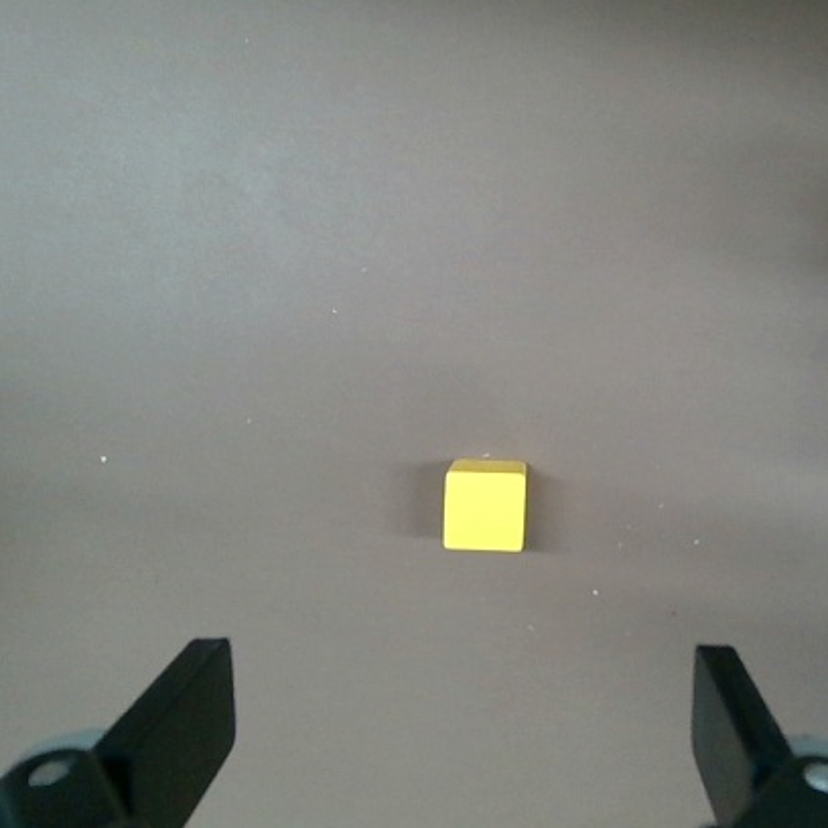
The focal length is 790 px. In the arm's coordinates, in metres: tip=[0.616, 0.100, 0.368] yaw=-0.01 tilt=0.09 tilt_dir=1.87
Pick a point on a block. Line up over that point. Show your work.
Block: pixel (488, 508)
Where the gripper would land: (516, 448)
Gap right in the image ≈ -0.018 m
Gap up in the image ≈ -0.031 m
Image right, in the arm's axes = (cos(yaw), sin(yaw)) = (cos(-0.01), sin(-0.01)) = (1.000, -0.010)
Image up, in the arm's axes = (-sin(yaw), cos(yaw)) = (0.010, 1.000)
Move = gap right · image right + gap up · image up = -0.018 · (1.000, -0.010) + (-0.031) · (0.010, 1.000) = (-0.018, -0.031) m
New position = tip + move = (0.616, 0.100) + (-0.018, -0.031) = (0.598, 0.069) m
Distance to move = √((-0.018)² + (-0.031)²) = 0.036 m
Lined up already (within 0.02 m)? 0.036 ≥ 0.02, so no
